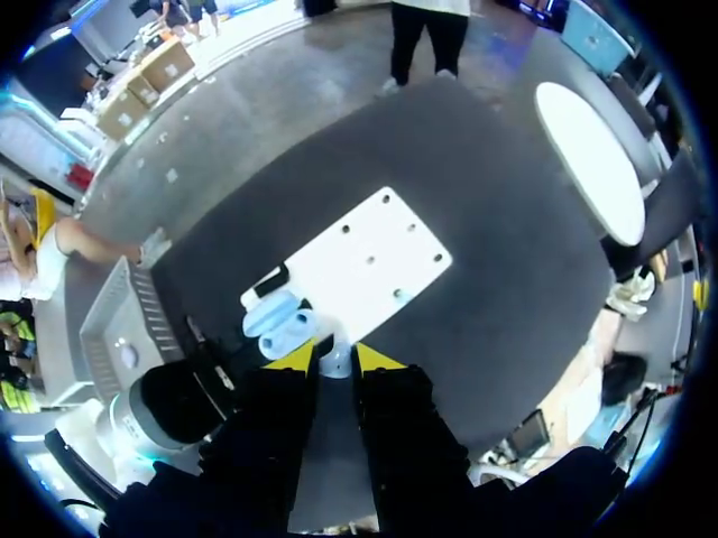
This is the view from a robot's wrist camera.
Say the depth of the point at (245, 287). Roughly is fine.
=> 36 cm
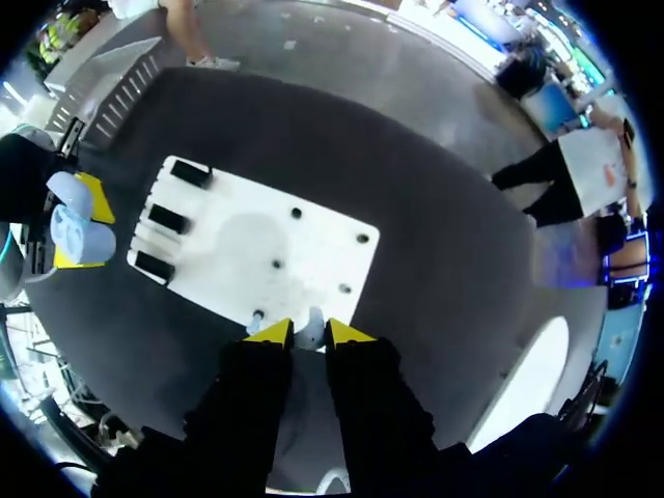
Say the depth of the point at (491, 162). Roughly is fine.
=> 116 cm
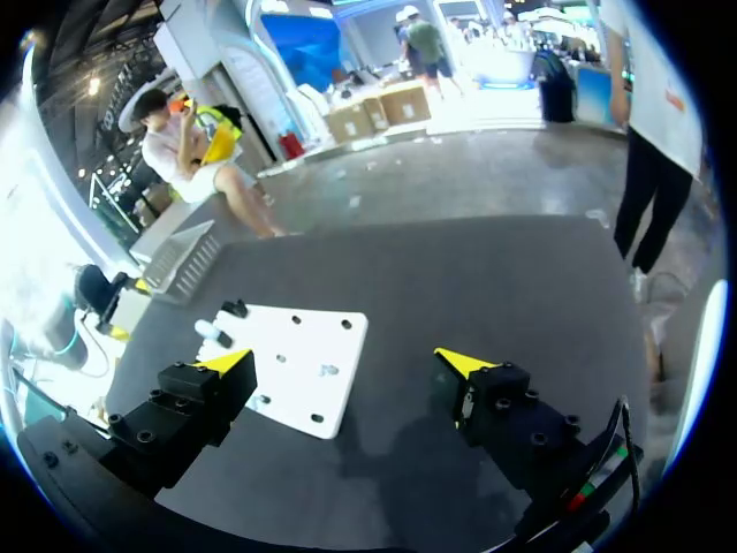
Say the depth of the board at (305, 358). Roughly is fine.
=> 29 cm
